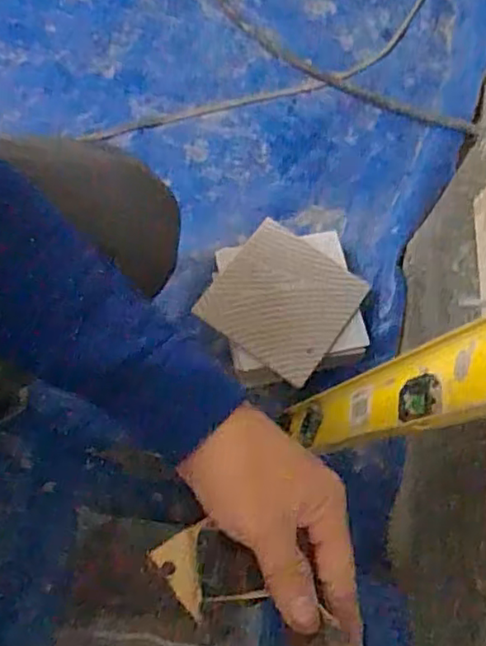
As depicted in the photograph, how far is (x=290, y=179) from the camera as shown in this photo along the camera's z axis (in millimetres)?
828

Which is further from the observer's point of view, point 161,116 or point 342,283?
point 161,116

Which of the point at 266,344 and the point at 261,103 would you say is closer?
the point at 266,344

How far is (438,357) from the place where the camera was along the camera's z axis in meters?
0.403

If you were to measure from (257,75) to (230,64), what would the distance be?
0.143 ft

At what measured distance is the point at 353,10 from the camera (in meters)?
0.937

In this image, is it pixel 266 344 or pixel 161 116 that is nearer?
pixel 266 344

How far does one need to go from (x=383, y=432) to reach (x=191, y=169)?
0.488 meters

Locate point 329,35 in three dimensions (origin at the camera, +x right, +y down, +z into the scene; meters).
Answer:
(0.133, -0.438, 0.910)

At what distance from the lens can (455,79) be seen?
2.932 ft

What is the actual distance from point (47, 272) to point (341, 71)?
0.622m

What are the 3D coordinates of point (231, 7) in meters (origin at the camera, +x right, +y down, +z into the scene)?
(-0.015, -0.480, 0.920)

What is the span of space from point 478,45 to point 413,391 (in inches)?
27.56

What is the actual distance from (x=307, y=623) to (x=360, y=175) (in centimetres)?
63.5

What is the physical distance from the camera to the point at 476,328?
1.194 feet

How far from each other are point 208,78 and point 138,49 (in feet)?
0.357

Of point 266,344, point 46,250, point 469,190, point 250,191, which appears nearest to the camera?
point 46,250

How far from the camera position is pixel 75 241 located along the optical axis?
451mm

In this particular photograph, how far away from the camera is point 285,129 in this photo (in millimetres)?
851

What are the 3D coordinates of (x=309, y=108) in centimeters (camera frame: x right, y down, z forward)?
(9.7, -30.7, 86.1)

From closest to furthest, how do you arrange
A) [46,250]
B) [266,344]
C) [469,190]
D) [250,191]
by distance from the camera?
[46,250]
[469,190]
[266,344]
[250,191]

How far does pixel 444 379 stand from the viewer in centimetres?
39.6

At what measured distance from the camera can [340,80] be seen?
34.71 inches
